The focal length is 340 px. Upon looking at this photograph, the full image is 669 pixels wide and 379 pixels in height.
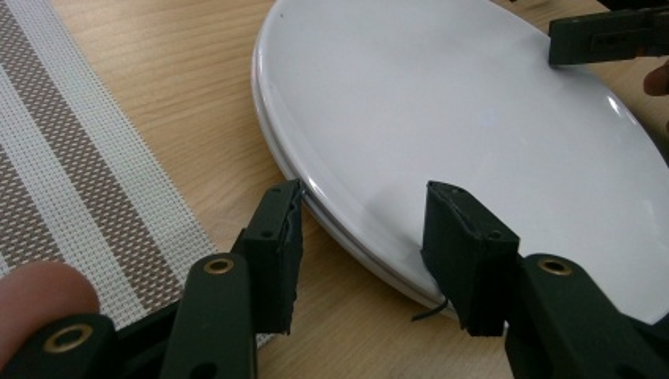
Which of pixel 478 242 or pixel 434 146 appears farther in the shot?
pixel 434 146

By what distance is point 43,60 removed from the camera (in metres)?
0.133

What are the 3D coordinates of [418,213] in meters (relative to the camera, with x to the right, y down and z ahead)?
(0.032, 0.009, 0.128)

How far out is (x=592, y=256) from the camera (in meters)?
0.149

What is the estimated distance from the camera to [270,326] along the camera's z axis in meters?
0.074

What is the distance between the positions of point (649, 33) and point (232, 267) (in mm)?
228

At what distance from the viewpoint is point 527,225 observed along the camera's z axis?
15.4 cm

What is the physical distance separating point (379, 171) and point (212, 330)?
3.78 inches

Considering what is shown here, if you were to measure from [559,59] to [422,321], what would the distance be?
17.2 centimetres

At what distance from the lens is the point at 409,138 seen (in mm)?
163

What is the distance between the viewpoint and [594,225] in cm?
16.5

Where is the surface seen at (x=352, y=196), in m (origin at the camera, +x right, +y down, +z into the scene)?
(0.006, 0.002, 0.112)

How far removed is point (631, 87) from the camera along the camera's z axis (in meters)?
0.280

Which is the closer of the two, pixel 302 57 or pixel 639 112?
pixel 302 57

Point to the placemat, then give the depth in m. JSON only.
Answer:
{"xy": [70, 176], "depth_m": 0.113}

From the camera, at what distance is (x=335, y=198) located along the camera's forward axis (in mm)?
97

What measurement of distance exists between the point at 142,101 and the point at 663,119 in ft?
1.171
